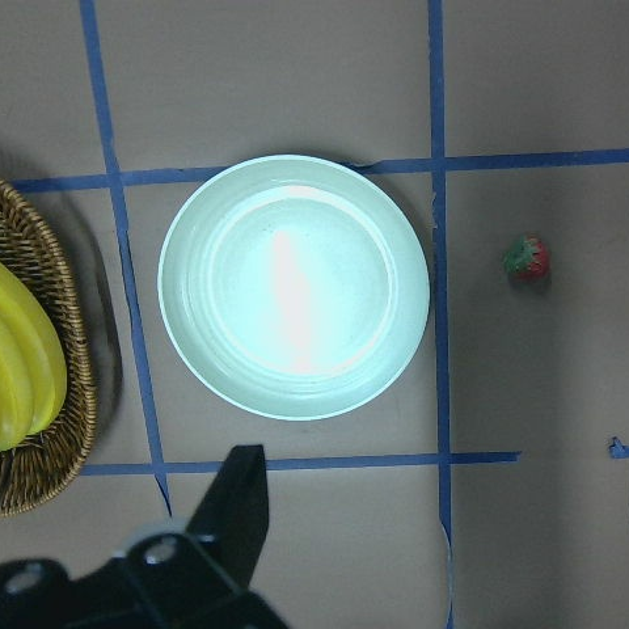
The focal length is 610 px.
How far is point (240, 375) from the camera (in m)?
0.476
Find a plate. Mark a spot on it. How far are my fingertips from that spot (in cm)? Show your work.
Where the fingertips would meet: pixel (448, 460), depth: about 15.9 cm
Plate: pixel (294, 285), depth: about 46.2 cm
Ahead = object depth - fingertip depth = 46.2 - 15.9 = 30.3 cm
Right of the fingertips: about -9.5 cm
Down from the fingertips: about -5.9 cm
Total distance = sqrt(ahead^2 + right^2 + down^2) = sqrt(30.3^2 + (-9.5)^2 + (-5.9)^2) = 32.3 cm
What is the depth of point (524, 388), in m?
0.492
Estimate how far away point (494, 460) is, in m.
0.510
